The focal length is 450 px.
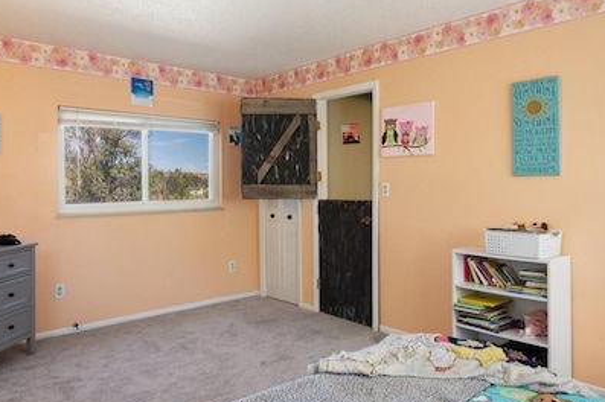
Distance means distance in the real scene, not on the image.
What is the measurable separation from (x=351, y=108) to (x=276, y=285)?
210 centimetres

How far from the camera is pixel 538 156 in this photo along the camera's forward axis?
8.86 ft

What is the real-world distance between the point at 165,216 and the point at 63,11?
6.80 feet

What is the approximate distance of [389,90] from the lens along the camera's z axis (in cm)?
365

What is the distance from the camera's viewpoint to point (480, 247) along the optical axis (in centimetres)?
299

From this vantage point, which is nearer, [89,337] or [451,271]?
[451,271]

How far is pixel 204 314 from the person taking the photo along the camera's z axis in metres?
4.54

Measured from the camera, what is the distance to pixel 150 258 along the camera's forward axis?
14.8 ft

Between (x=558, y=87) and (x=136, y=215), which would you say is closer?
(x=558, y=87)

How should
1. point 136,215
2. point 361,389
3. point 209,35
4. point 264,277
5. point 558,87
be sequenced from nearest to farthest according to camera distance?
point 361,389 < point 558,87 < point 209,35 < point 136,215 < point 264,277

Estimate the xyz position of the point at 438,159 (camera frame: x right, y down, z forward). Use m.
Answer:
(1.04, -0.32, 3.32)

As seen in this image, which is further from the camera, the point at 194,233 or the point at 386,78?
the point at 194,233

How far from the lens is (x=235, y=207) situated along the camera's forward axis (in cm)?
508

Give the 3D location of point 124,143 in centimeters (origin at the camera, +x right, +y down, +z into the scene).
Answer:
(-167, -55, 442)

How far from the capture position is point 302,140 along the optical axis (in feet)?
14.6

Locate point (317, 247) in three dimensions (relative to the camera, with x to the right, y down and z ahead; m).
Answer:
(0.17, 0.46, 4.50)

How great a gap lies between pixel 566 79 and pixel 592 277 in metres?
1.19

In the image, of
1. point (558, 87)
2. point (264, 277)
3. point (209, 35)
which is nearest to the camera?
point (558, 87)

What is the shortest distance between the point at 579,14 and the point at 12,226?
14.3ft

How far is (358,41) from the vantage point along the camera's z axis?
3.67m

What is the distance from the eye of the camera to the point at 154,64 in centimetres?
446

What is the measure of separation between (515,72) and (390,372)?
2129mm

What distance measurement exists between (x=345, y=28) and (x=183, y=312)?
3109 mm
